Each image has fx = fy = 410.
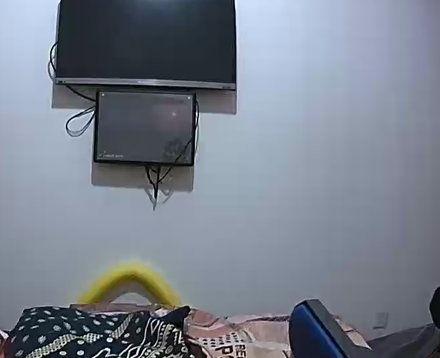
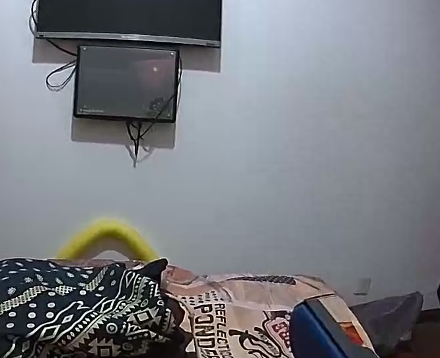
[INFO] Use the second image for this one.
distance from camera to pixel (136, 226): 162 centimeters
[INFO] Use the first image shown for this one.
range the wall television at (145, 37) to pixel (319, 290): 132 centimeters
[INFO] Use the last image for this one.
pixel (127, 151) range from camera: 156 centimeters
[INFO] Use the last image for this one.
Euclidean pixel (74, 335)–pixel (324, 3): 173 centimeters
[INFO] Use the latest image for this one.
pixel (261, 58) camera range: 163 centimeters
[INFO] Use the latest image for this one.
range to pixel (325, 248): 183 centimeters
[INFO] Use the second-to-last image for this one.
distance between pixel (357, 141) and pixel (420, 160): 39 centimeters
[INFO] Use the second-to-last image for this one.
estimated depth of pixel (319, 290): 177 centimeters
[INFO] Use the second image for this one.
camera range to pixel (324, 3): 166 centimeters
